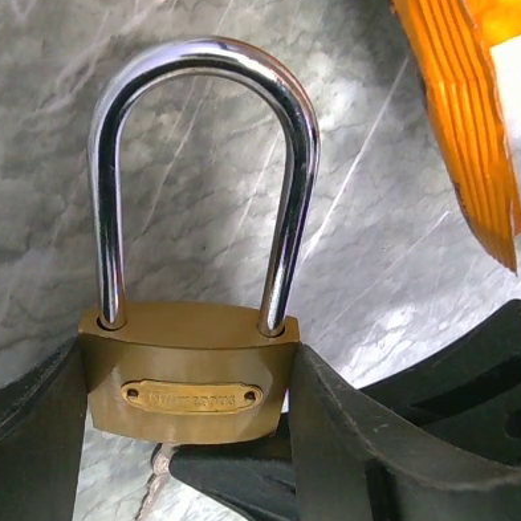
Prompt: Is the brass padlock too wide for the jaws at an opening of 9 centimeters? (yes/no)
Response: No.

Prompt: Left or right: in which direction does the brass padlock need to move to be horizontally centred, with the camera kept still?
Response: Right.

